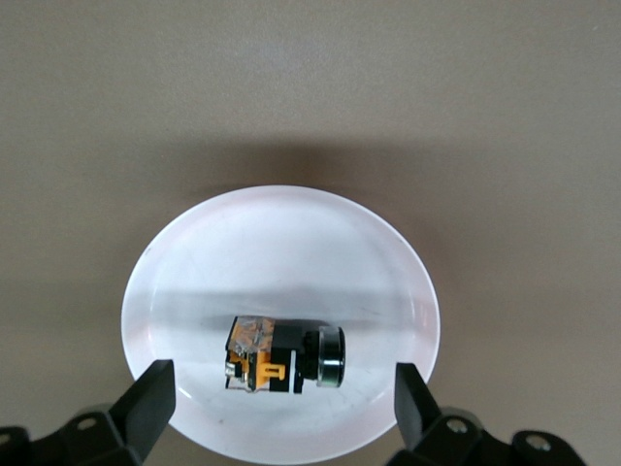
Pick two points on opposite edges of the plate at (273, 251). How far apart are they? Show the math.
Real size ≈ 18.2 cm
Edges: (121, 324), (439, 324)
Size in the image = 439 - 121 = 318 px
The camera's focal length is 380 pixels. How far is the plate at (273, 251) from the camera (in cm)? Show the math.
Depth = focal length * real size / size in the image = 380 * 18.2 / 318 = 21.7 cm
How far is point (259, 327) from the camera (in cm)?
22.1
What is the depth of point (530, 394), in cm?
25.6
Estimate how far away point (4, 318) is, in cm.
23.1
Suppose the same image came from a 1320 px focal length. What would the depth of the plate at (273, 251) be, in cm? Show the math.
Depth = focal length * real size / size in the image = 1320 * 18.2 / 318 = 75.5 cm
